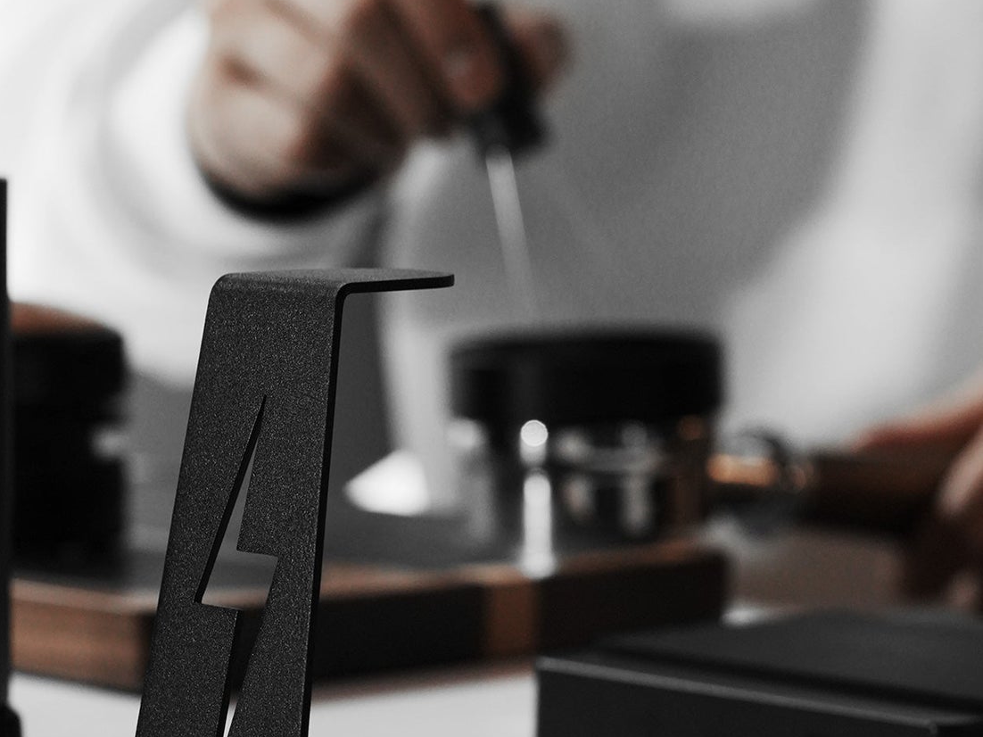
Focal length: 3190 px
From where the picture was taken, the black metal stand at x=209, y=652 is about 23.5 inches away.
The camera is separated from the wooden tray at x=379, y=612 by 32.6 inches.
